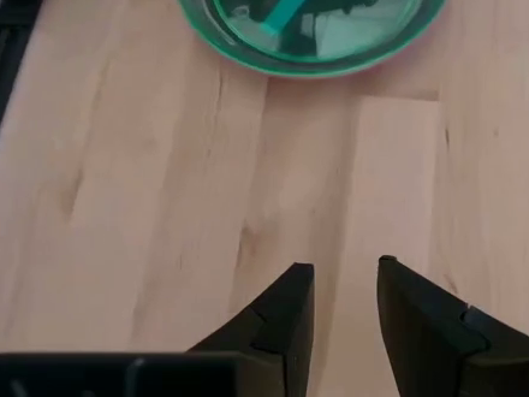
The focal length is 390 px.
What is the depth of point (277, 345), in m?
0.060
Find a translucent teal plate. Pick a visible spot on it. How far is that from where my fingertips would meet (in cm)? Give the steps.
Where the fingertips would meet: at (351, 270), depth ≈ 10.9 cm
Translucent teal plate: at (296, 31), depth ≈ 21.1 cm
Forward = object depth - fingertip depth = 21.1 - 10.9 = 10.2 cm
Right of the fingertips ≈ -2.0 cm
Down from the fingertips ≈ -11.2 cm
Distance = √(forward² + right² + down²) = √(10.2² + (-2.0)² + (-11.2)²) = 15.3 cm
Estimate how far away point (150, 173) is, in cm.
20.0
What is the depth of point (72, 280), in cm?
19.0
